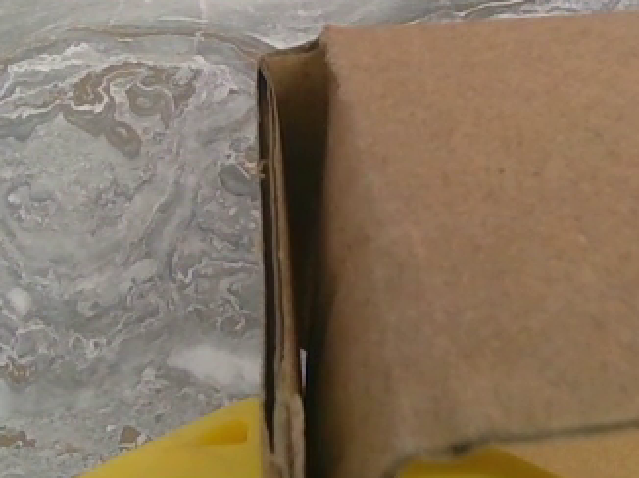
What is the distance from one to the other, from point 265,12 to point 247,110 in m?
0.06

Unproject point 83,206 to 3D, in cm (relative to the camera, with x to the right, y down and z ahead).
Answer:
(-8.4, -1.2, 27.1)

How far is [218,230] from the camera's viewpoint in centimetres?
26.8

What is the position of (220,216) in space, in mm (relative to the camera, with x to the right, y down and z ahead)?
(-35, -8, 271)

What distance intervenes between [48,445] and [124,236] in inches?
2.86

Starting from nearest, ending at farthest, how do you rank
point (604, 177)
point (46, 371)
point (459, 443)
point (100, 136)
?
point (459, 443), point (604, 177), point (46, 371), point (100, 136)

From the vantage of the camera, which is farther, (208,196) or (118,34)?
(118,34)

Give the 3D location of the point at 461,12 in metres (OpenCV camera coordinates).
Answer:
(0.063, -0.100, 0.334)

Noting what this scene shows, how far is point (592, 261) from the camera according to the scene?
6.9cm

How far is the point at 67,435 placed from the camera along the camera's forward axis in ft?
0.75

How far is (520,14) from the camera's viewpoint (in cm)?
33.5

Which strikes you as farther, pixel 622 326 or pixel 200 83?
pixel 200 83

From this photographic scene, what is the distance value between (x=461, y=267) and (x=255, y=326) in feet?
0.60

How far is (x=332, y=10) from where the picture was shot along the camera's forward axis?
13.04 inches

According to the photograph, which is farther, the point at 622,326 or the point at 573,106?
the point at 573,106

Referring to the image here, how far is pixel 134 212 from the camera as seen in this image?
271 millimetres

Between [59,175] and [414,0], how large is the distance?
17.1cm

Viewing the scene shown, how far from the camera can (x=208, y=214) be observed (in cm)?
27.2

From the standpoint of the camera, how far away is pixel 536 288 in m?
0.07

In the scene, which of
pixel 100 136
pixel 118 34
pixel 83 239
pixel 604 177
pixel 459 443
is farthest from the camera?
pixel 118 34

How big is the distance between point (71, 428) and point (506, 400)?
0.20 meters

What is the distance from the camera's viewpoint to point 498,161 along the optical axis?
79 mm
